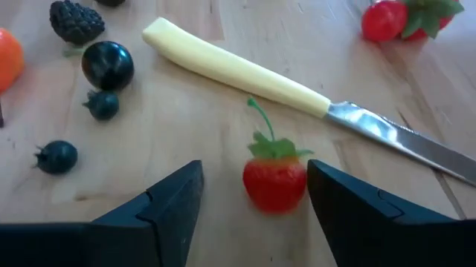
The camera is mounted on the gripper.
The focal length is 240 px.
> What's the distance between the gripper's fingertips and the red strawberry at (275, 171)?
1.6 centimeters
